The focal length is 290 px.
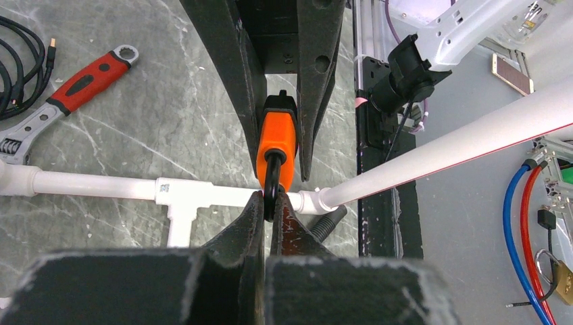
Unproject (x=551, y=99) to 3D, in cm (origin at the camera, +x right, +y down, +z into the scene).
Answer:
(14.6, -3.5, 15.8)

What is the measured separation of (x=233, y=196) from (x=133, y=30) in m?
0.298

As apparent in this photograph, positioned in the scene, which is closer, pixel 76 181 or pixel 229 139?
pixel 76 181

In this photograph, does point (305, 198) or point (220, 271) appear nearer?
point (220, 271)

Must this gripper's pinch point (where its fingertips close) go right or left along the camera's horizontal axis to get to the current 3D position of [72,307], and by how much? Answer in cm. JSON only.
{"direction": "left", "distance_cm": 1.6}

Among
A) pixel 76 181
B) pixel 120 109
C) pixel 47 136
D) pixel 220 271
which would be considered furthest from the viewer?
pixel 120 109

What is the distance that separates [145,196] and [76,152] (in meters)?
0.106

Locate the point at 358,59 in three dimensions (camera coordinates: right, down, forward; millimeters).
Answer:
(147, -211, 589)

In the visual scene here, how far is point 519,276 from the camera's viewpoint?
53.4 centimetres

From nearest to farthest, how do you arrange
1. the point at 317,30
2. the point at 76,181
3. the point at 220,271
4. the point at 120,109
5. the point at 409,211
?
1. the point at 220,271
2. the point at 317,30
3. the point at 76,181
4. the point at 120,109
5. the point at 409,211

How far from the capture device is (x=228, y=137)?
1.431 feet

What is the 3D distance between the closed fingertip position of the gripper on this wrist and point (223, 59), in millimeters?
76

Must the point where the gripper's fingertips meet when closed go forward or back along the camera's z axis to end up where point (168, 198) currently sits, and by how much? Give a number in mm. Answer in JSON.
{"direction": "forward", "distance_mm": 200}

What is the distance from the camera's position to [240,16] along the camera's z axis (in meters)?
0.152

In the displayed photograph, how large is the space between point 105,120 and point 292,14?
1.097 feet

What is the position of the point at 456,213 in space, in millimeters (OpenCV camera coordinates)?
(321, 92, 544)

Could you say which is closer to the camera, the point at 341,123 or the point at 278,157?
the point at 278,157

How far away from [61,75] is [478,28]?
0.545m

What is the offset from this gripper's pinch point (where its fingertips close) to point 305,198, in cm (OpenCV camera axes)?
(3.4, 3.1, 26.3)

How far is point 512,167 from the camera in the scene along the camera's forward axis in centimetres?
65.4

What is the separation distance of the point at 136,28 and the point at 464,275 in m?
0.676

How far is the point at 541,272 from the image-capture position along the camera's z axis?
561 mm

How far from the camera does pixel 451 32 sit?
0.388 m

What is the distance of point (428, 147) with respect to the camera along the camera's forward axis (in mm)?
235

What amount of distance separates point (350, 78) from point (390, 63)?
10.2cm

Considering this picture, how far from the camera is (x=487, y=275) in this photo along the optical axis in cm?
52.2

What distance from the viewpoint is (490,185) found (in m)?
0.606
